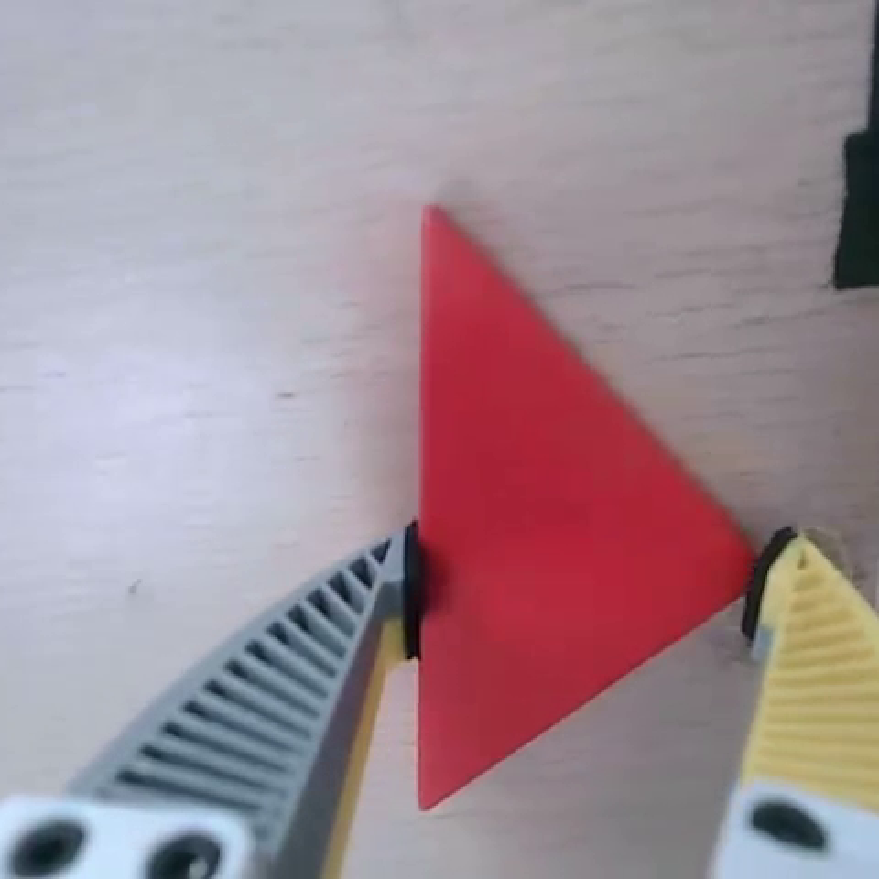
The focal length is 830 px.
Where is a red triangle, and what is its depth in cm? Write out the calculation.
Pixel: (531, 552)
Edges: (418, 508), (725, 511)
Apparent span = √((725 − 418)² + (511 − 508)²) = 307 px
Physical span ≈ 4.4 cm
Depth = focal length × physical span ÷ apparent span = 830 × 4.4 ÷ 307 = 11.9 cm
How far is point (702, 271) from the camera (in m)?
0.105
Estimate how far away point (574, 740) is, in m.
0.138
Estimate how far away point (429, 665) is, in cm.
12.9
